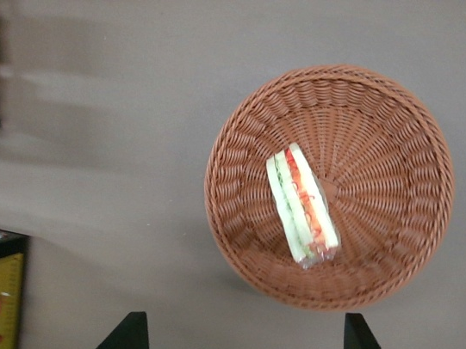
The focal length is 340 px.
If only the sandwich can be moved, which way, right or left, should it go in the camera image to line up with the gripper?
1: right
2: left
2
Which half of the picture (left or right) would you mask so that the part of the basket seen at x=401, y=147 disappears?
1: left
2: right
2
